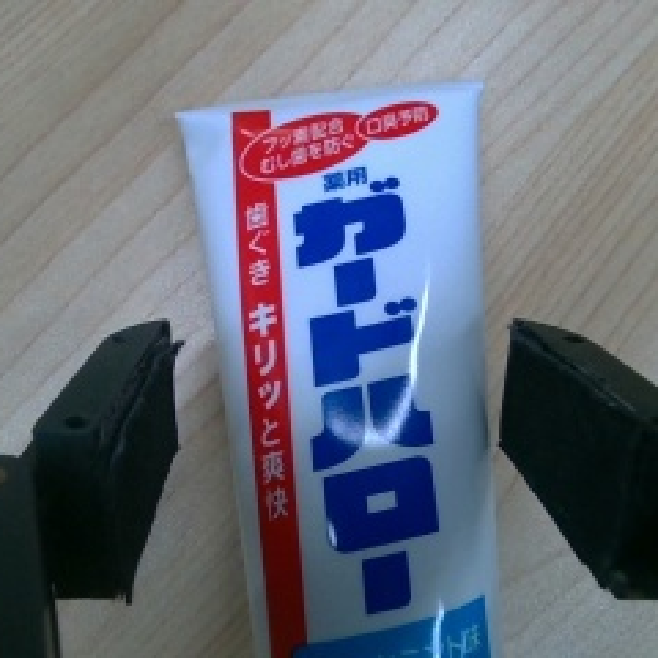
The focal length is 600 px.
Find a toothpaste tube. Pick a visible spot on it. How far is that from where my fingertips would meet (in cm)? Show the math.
Where the fingertips would meet: at (328, 368), depth ≈ 11.4 cm
Toothpaste tube: at (335, 174), depth ≈ 11.0 cm
Ahead = object depth - fingertip depth = 11.0 - 11.4 = -0.4 cm
Right of the fingertips ≈ 0.1 cm
Down from the fingertips ≈ -3.6 cm
Total distance = √(ahead² + right² + down²) = √((-0.4)² + 0.1² + (-3.6)²) = 3.6 cm
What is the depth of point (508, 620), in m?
0.122
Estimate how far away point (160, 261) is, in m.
0.129
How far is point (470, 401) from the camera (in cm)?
10.1
